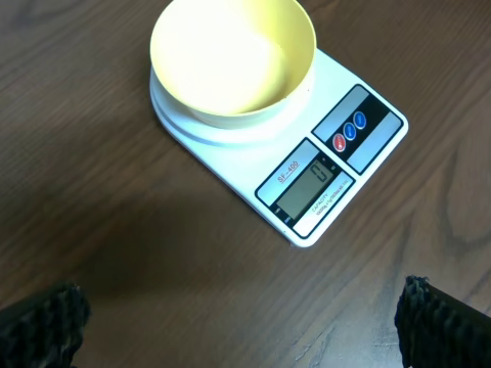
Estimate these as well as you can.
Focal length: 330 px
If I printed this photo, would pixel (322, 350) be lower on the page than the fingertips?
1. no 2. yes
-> 2.
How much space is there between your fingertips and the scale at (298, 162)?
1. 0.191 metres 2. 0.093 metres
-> 1.
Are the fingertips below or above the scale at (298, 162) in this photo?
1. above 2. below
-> 2.
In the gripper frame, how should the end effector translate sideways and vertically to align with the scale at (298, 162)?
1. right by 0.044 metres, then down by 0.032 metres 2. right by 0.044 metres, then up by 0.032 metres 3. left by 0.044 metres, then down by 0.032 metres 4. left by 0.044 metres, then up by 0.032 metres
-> 1.
